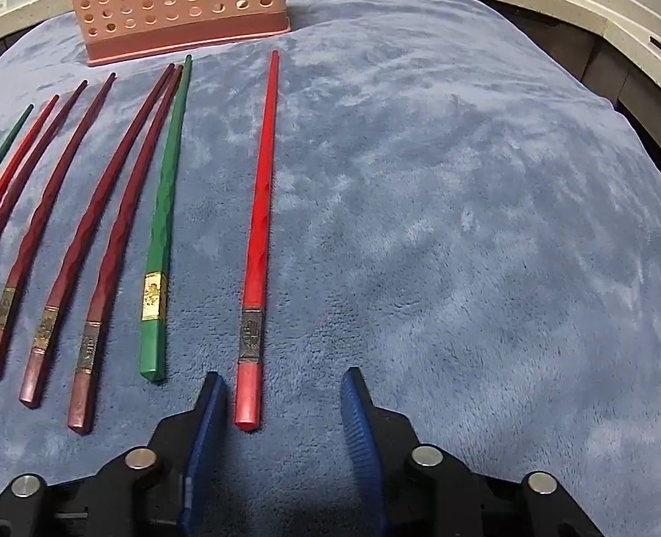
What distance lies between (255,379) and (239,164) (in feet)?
0.343

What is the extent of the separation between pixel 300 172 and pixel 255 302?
7.0cm

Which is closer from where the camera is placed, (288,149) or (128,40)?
(288,149)

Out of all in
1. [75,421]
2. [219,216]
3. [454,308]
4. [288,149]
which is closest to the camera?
[75,421]

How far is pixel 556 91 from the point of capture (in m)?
0.252

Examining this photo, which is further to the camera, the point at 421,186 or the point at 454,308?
the point at 421,186

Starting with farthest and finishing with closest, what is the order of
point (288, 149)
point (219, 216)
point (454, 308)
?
point (288, 149) → point (219, 216) → point (454, 308)

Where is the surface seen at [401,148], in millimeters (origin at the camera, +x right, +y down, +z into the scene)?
(36, -59, 187)

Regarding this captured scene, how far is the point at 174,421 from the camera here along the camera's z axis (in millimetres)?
86

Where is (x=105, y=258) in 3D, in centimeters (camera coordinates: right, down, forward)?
(-8.9, -0.5, 13.9)

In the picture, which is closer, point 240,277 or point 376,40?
point 240,277

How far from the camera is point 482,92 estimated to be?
229 mm

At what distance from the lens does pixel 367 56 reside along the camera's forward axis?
24.8 cm

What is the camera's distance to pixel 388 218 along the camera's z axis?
0.525 ft

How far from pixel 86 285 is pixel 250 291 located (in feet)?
0.226

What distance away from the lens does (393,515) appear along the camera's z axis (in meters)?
0.061

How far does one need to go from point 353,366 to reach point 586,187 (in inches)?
6.30

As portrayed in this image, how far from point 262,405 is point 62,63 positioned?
1.257ft

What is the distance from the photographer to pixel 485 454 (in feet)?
0.344

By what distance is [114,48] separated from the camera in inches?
10.31

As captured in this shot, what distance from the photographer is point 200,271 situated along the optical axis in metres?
0.142

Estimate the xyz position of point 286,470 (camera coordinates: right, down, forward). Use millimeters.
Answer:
(-12, 58, 102)

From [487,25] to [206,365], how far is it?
1.431ft
